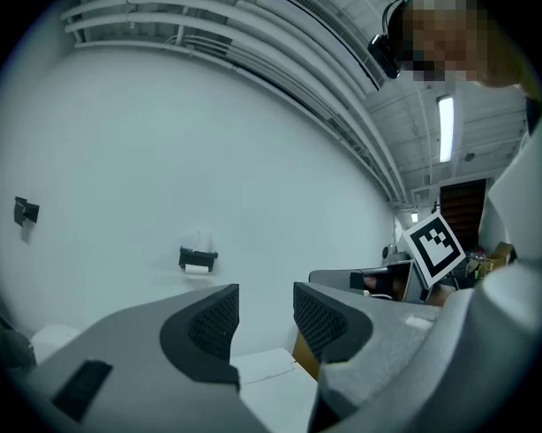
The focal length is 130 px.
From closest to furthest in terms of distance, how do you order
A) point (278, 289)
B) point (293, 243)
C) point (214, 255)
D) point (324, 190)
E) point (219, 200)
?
1. point (214, 255)
2. point (219, 200)
3. point (278, 289)
4. point (293, 243)
5. point (324, 190)

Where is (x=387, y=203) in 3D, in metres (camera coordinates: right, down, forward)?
(3.110, -0.347, 2.909)

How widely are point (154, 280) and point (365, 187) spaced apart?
277.9cm

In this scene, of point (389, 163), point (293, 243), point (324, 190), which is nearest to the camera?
point (293, 243)

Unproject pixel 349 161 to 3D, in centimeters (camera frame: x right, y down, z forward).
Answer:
(118.7, -82.9, 177.1)

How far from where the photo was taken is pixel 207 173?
703mm

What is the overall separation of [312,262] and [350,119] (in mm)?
1589

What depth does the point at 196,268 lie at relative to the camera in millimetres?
540

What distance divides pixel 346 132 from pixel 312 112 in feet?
2.021

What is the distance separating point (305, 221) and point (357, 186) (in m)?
1.331

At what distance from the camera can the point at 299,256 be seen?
1.007 meters

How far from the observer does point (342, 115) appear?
1.150 metres

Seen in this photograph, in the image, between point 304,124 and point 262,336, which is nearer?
point 262,336

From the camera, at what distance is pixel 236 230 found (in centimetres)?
76.4

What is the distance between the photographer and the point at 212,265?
654mm

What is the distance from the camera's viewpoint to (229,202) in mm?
759

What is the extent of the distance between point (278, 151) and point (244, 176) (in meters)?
0.407

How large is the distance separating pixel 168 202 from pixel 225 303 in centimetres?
71.1

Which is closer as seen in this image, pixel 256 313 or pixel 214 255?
pixel 214 255

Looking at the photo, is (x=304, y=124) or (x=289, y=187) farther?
(x=304, y=124)

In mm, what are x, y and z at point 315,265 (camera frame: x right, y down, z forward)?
(390, 434, 1097)

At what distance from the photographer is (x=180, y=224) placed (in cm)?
60.3

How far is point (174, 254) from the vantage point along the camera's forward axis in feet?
1.862
